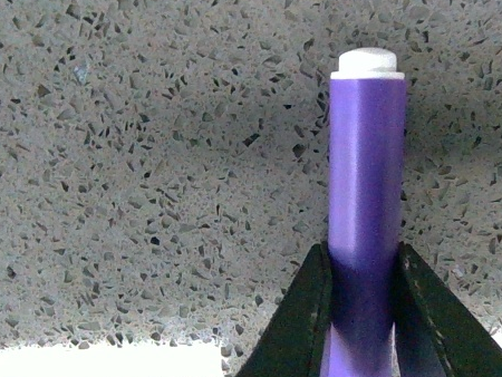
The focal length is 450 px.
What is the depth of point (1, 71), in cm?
10.1
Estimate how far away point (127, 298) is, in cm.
10.9
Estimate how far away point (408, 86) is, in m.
0.10
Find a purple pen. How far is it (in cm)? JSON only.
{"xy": [367, 97], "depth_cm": 8.4}
